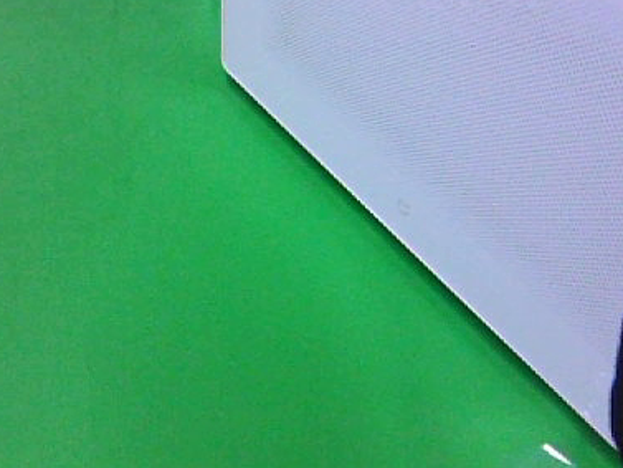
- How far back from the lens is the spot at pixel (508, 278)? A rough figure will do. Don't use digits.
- Thirty-nine centimetres.
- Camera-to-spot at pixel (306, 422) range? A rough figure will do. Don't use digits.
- Thirty-nine centimetres.
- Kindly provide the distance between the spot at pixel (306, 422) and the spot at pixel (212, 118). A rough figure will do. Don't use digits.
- Twenty-one centimetres.
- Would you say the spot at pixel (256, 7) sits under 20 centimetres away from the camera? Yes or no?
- No.
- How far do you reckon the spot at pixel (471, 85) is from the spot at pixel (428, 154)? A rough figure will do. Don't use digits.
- Six centimetres.
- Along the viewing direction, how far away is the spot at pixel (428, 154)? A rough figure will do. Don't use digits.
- Thirty-nine centimetres.
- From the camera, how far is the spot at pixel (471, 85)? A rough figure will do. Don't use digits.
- Thirty-four centimetres.
